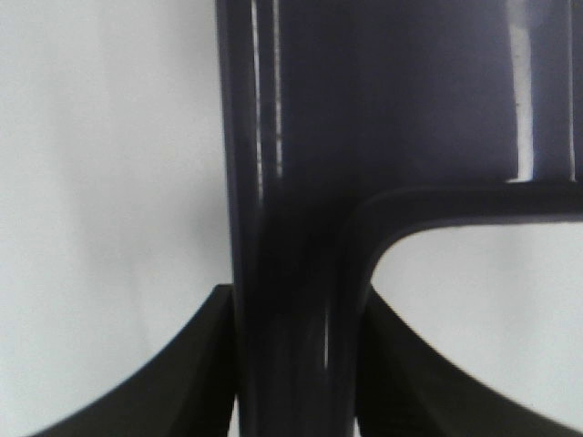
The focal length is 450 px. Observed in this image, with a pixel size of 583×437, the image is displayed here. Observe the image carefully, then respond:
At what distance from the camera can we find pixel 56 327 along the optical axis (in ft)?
0.57

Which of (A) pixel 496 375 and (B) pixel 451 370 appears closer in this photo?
(B) pixel 451 370

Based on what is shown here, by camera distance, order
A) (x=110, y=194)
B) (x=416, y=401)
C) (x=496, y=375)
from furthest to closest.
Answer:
(x=496, y=375) → (x=110, y=194) → (x=416, y=401)

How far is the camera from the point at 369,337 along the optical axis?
0.09 metres

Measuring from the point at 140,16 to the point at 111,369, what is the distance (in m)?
0.13

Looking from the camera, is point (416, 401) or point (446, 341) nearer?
point (416, 401)

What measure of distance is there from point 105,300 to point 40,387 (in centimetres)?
4.5

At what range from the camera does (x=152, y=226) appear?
167 millimetres

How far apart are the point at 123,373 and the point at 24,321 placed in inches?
1.65

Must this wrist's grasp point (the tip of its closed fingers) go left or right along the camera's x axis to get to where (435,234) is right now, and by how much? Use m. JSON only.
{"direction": "right", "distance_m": 0.057}

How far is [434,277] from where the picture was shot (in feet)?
0.60

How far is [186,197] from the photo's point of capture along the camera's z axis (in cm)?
16.5

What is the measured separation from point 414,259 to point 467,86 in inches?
2.72

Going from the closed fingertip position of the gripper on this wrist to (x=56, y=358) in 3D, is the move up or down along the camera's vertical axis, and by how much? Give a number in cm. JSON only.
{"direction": "down", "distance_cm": 3.0}

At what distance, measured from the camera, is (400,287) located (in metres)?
0.18

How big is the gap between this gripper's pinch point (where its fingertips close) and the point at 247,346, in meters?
0.02

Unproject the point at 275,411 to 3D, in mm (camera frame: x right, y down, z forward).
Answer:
(-4, 60, 128)

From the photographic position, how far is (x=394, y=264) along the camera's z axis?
0.18 m

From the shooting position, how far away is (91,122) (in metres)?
0.16

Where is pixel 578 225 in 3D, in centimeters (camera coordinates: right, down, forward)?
(11.6, 1.1, 18.2)

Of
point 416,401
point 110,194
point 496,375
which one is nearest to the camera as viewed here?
point 416,401

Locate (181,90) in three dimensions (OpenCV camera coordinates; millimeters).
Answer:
(-37, -37, 156)

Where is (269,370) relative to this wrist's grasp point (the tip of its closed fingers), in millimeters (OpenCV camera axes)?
(-6, 17, 7)

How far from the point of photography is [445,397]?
6.9 centimetres

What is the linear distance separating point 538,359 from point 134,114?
7.56 inches

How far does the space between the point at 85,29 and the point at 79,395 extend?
13.8cm
